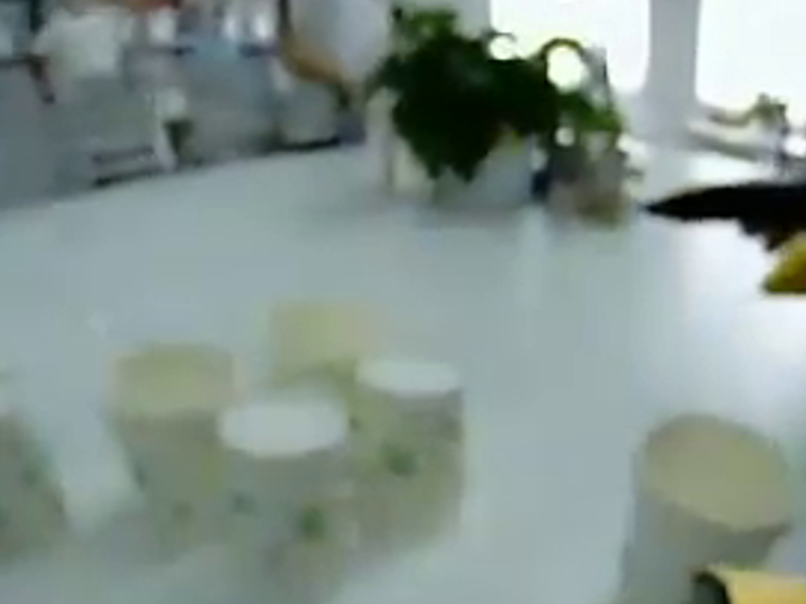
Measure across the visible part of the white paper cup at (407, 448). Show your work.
Actual size ≈ 8.6 cm
Endpoints: (407, 358), (407, 537)
Apparent size = 537 − 358 = 179 px
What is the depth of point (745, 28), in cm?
375.3
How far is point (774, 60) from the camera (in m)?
3.633
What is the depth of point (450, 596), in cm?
26.2
